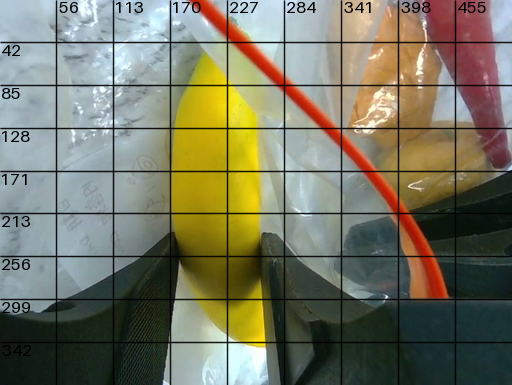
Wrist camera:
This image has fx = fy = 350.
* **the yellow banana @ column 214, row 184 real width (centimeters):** 3.4
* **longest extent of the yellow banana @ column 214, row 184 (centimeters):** 11.1
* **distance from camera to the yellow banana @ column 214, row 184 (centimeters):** 12.3
